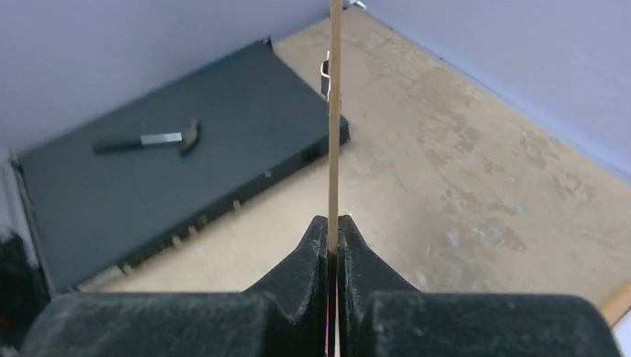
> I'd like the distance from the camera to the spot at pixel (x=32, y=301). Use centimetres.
approximately 52.2 centimetres
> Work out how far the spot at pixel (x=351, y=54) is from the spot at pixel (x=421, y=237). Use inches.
approximately 16.2 inches
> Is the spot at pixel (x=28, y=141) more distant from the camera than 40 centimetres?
yes
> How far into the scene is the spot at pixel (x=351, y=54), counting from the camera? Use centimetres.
approximately 76.2 centimetres
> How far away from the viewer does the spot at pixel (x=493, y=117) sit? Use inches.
approximately 24.2 inches
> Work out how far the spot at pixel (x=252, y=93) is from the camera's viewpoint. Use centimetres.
approximately 66.0 centimetres
